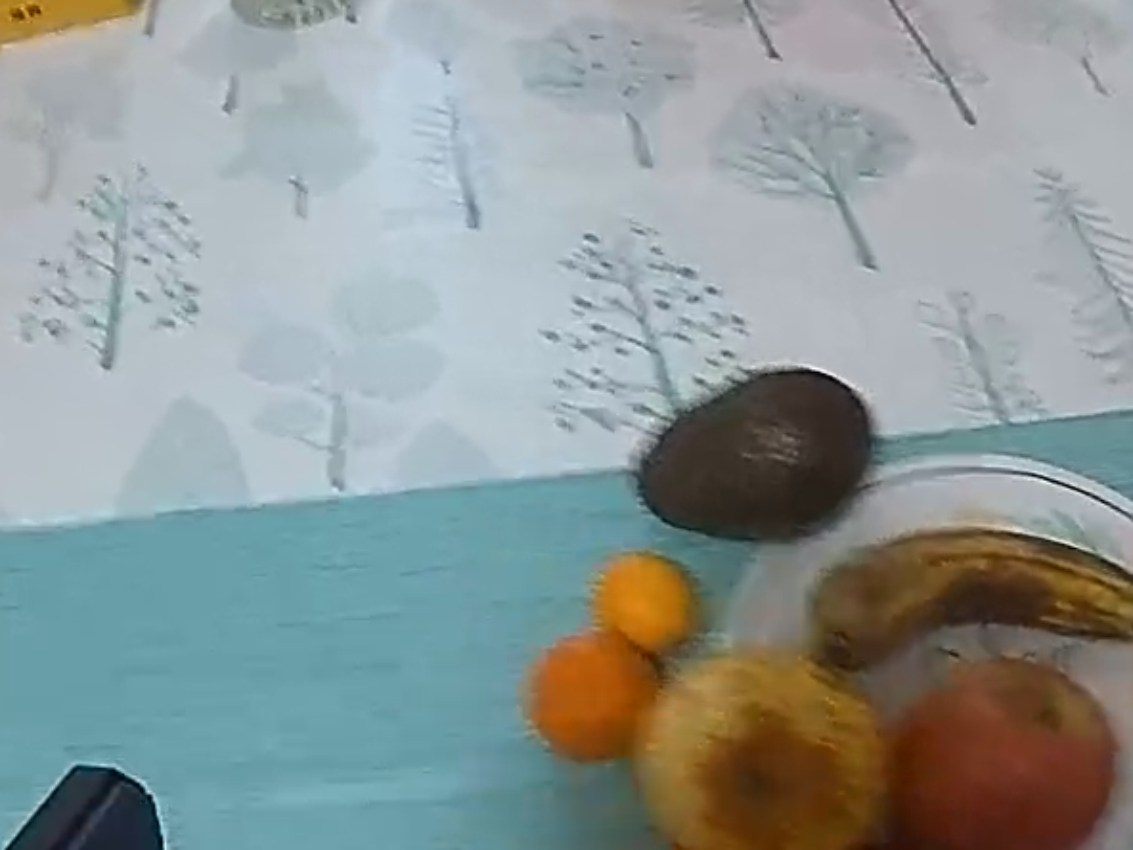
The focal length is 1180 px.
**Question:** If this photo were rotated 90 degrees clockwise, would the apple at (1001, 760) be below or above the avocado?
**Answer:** below

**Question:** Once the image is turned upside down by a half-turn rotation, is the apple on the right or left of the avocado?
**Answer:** left

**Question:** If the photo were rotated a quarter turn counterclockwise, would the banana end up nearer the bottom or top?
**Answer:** top

